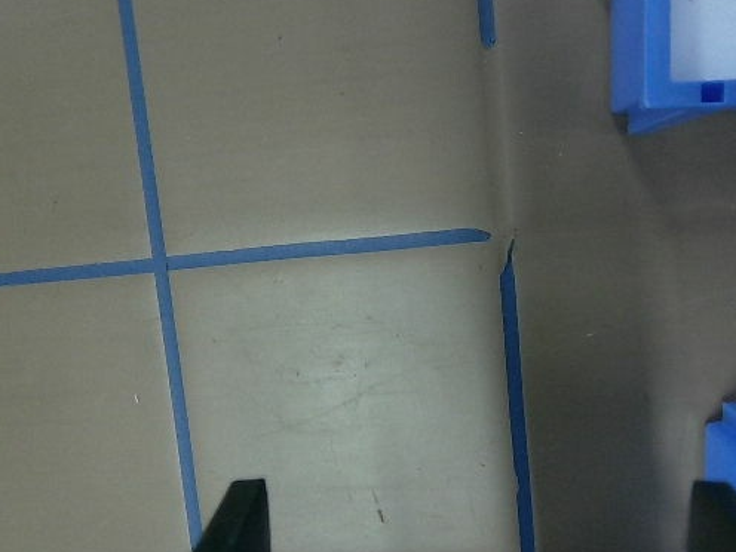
- What's the distance to point (24, 80) from the camera position? Reply in plain English.
- The camera sees point (24, 80) at a depth of 50.1cm.
- How far does the camera sit from point (199, 39)? Reply in plain English.
- From the viewpoint of this photo, point (199, 39) is 47.9cm away.
- Give me the direct distance from point (251, 245) to point (24, 80). Reply in plain English.
- From point (251, 245) to point (24, 80) it is 19.9cm.
- Is point (385, 293) less than 30cm away from where the picture was taken? (Y/N)
- N.
